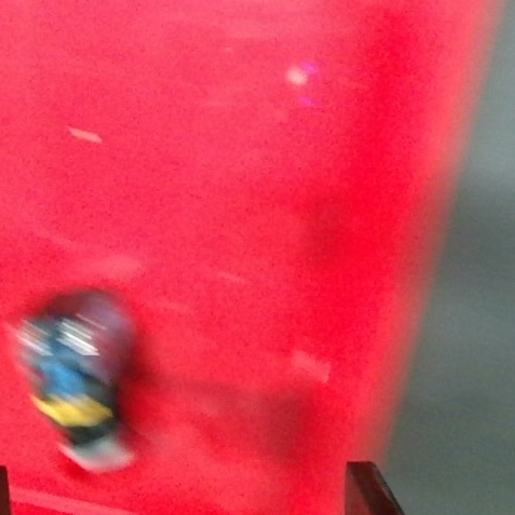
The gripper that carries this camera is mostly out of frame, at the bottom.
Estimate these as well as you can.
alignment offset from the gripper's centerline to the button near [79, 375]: left by 0.044 meters / up by 0.021 meters
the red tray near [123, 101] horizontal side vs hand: left
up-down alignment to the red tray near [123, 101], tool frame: up by 0.125 meters
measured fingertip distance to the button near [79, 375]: 0.081 meters
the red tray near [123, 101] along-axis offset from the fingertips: 0.056 meters
